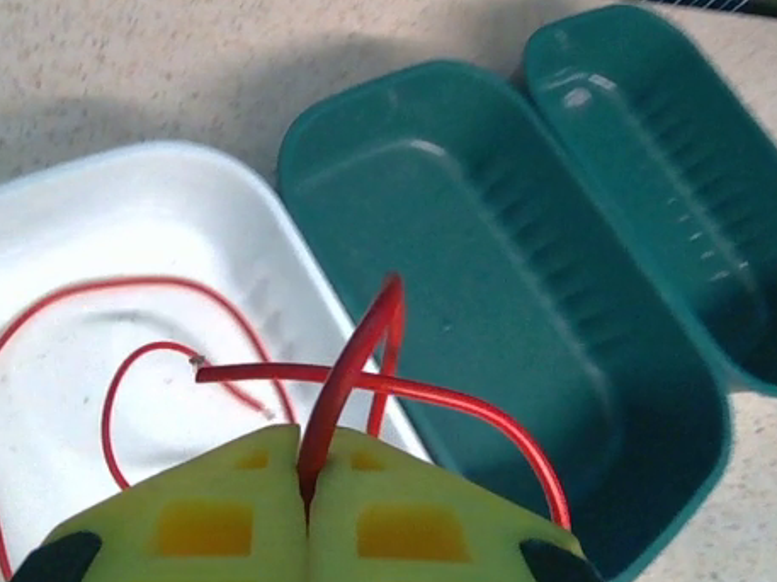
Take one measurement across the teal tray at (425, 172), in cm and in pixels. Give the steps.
Physical size ≈ 24.6 cm
Edge pixels: (347, 90), (684, 522)
Apparent size = √((684 − 347)² + (522 − 90)²) = 548 px
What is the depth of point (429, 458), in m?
0.262
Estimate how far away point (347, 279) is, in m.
0.352
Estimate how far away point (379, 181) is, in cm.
38.5
